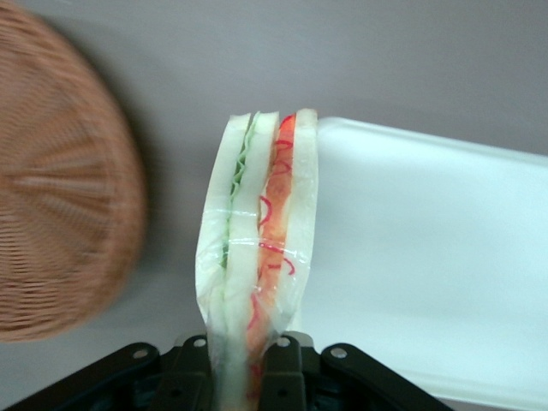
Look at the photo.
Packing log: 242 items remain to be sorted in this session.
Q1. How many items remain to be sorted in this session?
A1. There are 242 items remaining to be sorted.

Q2. Tell me the distance from the viewpoint to the tray located at (428, 265). (Unit: inches) Tell me briefly.
A2. Depth: 12.6 inches.

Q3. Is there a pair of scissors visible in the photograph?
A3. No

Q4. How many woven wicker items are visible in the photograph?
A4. One

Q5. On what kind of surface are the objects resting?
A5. A plain grey surface

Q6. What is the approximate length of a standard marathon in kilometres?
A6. About 42 kilometres

